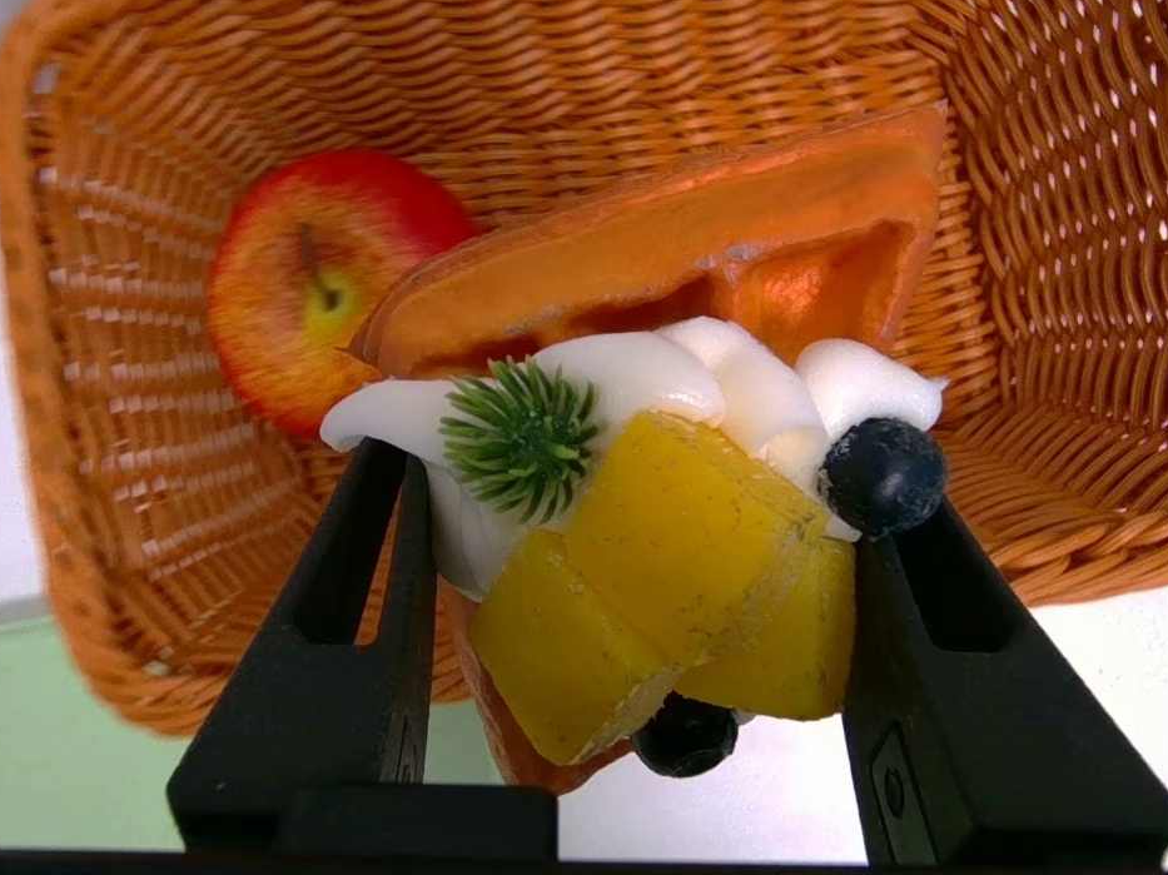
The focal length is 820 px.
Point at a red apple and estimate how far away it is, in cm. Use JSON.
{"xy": [344, 215], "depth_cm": 19.7}
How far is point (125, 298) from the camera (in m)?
0.228
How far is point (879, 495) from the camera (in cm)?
8.9
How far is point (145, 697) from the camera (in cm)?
19.9
